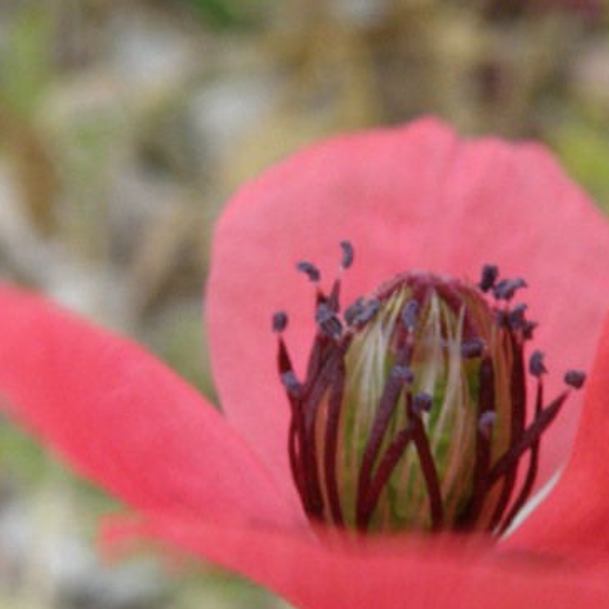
Can the hand, opened 0.025 meters, get around the cluster of stamen located at (417,405)? (Y/N) Y
